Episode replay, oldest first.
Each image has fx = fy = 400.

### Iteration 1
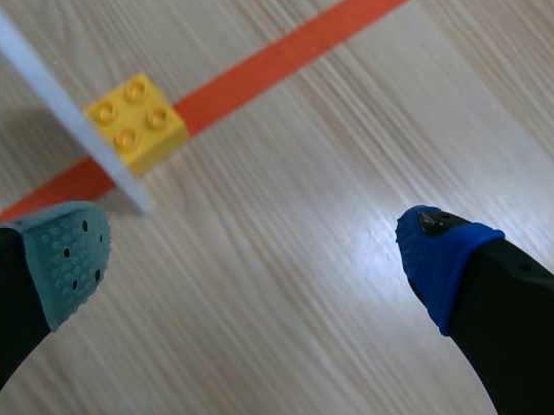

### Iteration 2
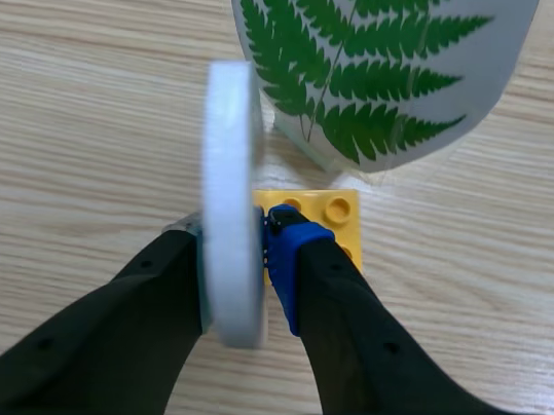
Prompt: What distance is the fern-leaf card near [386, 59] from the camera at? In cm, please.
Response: 10 cm

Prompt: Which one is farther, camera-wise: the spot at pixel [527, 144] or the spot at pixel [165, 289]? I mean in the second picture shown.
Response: The spot at pixel [527, 144]

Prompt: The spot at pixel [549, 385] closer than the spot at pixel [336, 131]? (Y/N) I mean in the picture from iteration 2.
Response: N

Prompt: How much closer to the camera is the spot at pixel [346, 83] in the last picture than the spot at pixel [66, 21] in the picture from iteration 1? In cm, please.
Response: 9 cm

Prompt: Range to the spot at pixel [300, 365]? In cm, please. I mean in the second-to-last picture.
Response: 18 cm

